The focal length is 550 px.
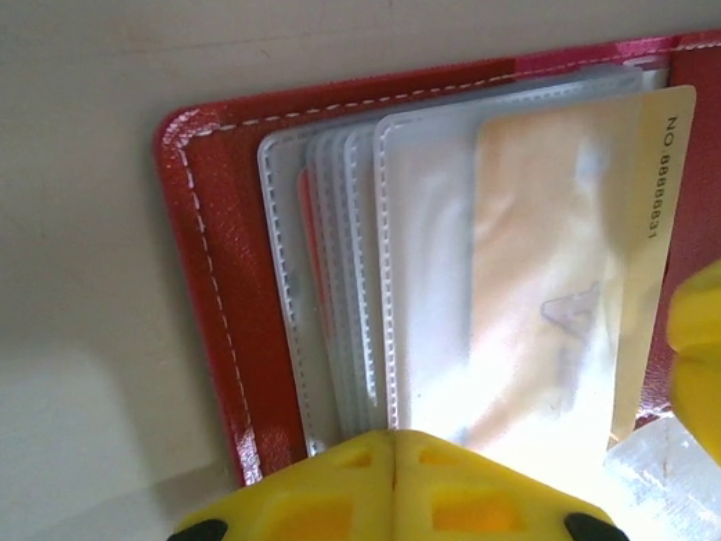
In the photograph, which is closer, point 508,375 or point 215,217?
point 215,217

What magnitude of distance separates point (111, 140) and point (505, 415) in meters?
0.08

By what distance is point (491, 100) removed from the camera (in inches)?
3.16

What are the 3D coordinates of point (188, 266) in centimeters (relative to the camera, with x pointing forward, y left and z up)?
(7.3, 2.3, 0.1)

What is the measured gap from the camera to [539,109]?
8.4 centimetres

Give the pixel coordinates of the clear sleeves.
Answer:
[428, 271]

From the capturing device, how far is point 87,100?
6.3cm

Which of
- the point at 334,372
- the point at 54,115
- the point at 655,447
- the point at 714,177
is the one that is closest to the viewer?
the point at 54,115

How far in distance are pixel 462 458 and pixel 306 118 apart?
0.05 metres

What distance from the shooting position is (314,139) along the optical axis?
2.83 inches

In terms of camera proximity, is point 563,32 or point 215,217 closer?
point 215,217

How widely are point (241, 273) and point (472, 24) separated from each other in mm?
53

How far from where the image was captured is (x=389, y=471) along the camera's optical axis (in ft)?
0.25

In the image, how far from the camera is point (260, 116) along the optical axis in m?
0.07

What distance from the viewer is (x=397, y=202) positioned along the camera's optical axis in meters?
0.08

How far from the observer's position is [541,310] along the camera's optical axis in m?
0.10

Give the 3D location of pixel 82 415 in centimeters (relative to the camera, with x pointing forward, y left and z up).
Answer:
(7.7, 3.8, -2.0)
